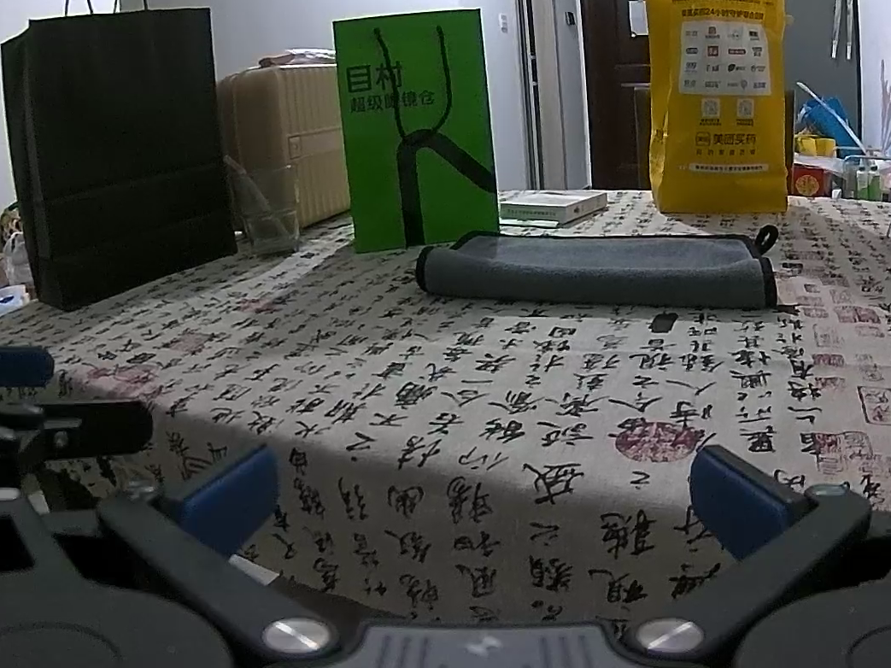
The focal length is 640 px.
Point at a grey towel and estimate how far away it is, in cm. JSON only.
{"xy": [671, 272], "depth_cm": 47.7}
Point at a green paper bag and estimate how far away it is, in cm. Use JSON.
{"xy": [410, 75], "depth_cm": 68.4}
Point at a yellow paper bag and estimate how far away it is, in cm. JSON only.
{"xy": [719, 132], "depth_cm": 75.5}
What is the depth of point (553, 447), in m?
0.302
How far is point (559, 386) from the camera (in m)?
0.369
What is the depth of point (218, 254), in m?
0.758
